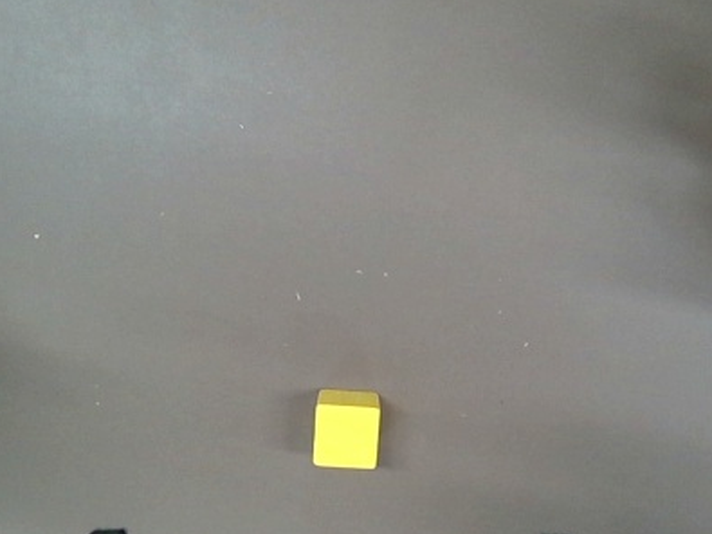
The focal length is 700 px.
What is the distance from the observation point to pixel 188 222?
0.572m

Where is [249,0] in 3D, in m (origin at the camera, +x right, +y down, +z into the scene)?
(-0.082, -0.206, 0.553)

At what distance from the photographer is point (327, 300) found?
0.573 metres

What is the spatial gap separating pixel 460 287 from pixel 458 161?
0.101m

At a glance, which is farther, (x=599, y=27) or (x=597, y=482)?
(x=597, y=482)

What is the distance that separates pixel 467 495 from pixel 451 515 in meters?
0.023

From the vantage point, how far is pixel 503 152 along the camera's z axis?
55.6 centimetres

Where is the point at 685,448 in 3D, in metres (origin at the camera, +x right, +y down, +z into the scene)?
(0.281, 0.154, 0.572)

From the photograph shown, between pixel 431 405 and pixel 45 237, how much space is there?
0.345 m

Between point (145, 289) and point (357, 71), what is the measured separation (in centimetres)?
24.6

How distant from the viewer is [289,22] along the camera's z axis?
0.553m

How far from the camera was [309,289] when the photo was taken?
573 millimetres

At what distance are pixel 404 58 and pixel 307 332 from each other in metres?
0.232

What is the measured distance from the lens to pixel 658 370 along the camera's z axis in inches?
22.32

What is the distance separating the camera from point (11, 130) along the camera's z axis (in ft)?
1.873

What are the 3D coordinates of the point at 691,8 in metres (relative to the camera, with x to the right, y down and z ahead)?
(0.262, -0.202, 0.538)

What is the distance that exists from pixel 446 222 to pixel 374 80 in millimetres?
126

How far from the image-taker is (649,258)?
1.832 feet

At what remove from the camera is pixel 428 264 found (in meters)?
0.567
